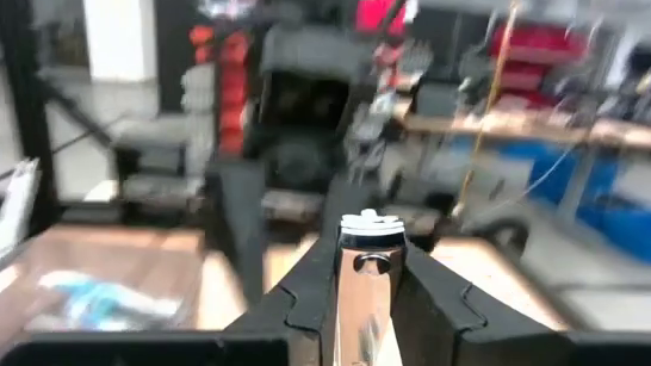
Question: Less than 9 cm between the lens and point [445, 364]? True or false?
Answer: True.

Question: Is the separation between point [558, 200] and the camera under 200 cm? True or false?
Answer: False.

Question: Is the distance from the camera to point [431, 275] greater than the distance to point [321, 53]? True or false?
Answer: False.

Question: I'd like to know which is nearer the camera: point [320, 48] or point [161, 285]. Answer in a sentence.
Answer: Point [320, 48] is nearer.

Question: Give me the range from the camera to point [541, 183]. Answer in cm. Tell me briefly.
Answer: About 324 cm.

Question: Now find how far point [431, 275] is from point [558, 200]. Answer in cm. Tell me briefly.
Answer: ~354 cm

